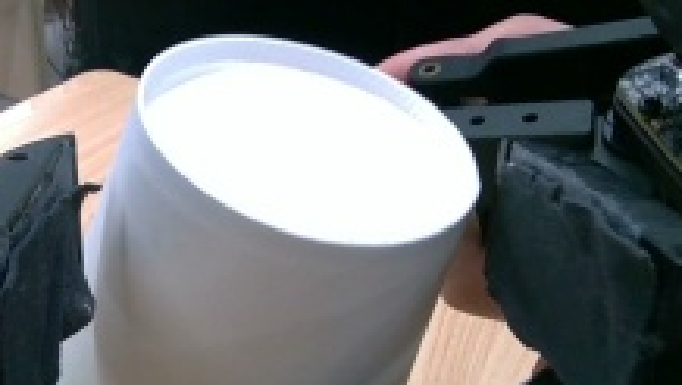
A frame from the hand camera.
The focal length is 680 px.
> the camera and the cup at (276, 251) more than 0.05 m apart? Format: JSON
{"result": true}
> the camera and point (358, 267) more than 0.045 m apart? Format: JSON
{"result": true}
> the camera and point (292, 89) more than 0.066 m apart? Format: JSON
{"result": true}
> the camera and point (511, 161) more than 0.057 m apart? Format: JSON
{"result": true}
